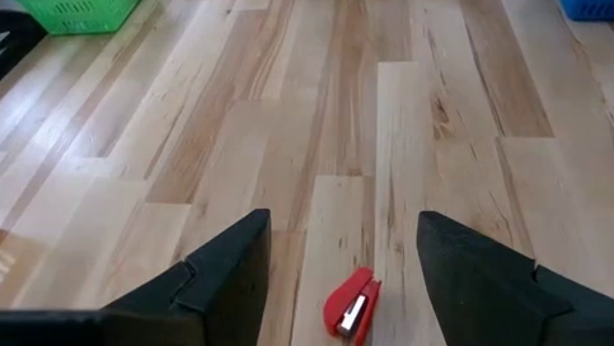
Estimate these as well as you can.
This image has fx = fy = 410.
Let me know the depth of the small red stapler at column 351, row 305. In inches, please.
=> 8.9 in
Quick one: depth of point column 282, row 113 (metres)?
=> 0.362 m
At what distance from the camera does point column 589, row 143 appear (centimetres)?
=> 30.2 cm
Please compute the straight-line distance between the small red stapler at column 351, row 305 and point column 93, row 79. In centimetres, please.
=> 37.0 cm
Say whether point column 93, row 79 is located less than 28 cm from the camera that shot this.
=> no
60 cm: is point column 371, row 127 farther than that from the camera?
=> no
